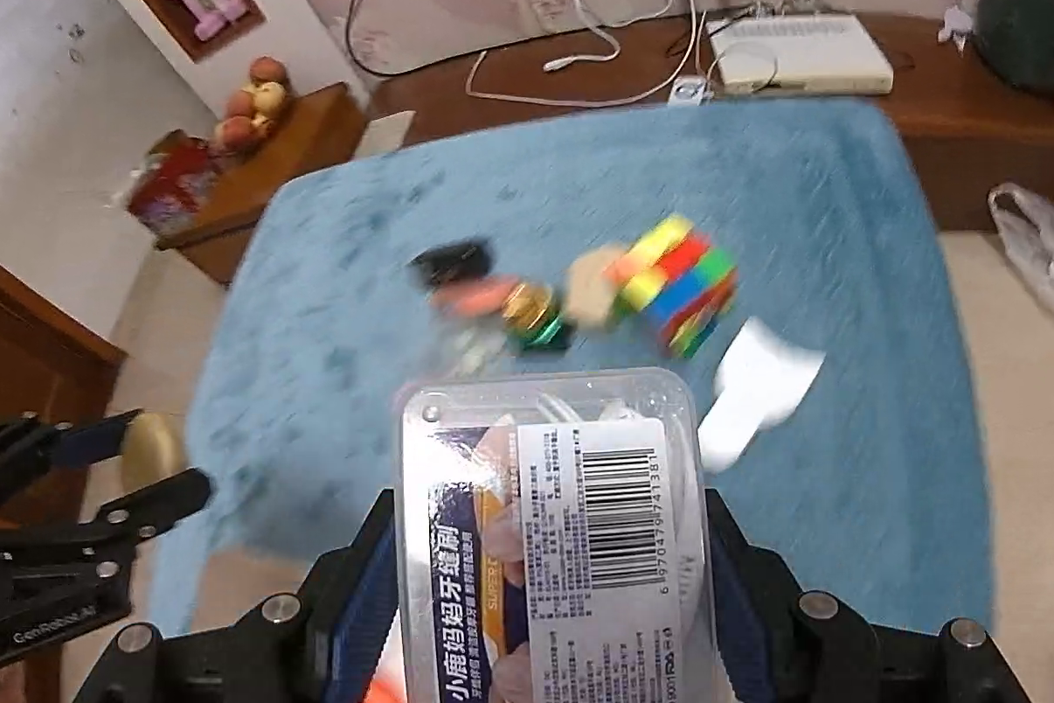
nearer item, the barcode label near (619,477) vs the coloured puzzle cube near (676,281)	The barcode label.
